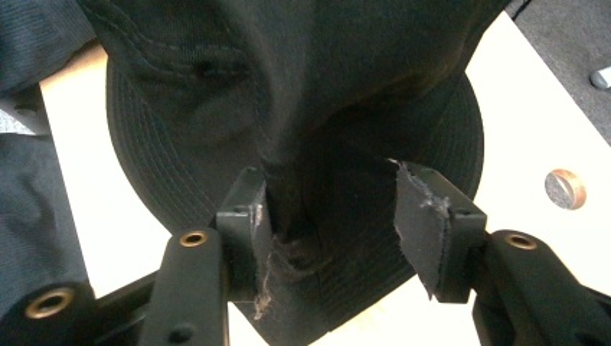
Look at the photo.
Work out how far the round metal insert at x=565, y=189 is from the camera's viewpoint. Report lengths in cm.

36.8 cm

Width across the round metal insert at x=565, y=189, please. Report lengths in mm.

48 mm

